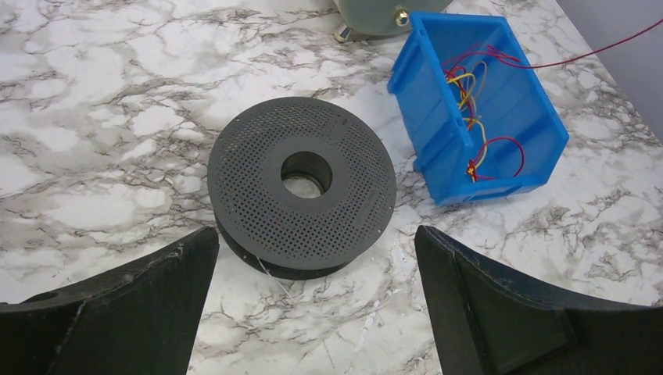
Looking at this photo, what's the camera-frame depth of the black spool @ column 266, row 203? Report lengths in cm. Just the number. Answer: 33.5
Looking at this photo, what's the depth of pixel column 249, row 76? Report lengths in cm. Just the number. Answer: 47.0
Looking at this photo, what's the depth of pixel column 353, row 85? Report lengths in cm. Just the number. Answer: 50.6
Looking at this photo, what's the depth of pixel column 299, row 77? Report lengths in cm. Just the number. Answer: 49.0
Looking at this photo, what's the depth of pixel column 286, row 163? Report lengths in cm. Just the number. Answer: 37.0
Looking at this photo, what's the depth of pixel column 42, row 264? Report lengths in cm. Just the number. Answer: 32.4
